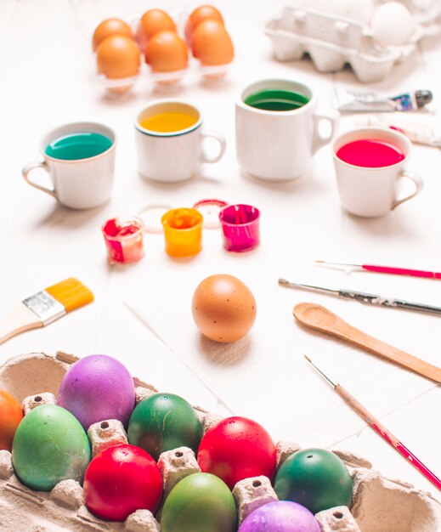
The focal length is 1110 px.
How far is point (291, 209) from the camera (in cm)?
100.3
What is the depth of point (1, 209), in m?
1.02
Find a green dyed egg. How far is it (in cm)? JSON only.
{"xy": [49, 448], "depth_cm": 72.2}
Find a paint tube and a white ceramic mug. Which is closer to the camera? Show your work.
Paint tube: at (380, 101), depth ~ 110.8 cm
White ceramic mug: at (279, 133), depth ~ 100.4 cm
Depths: 100.4 < 110.8
Closer: white ceramic mug
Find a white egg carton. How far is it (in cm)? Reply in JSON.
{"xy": [334, 43], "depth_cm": 116.3}
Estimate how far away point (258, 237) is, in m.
0.96
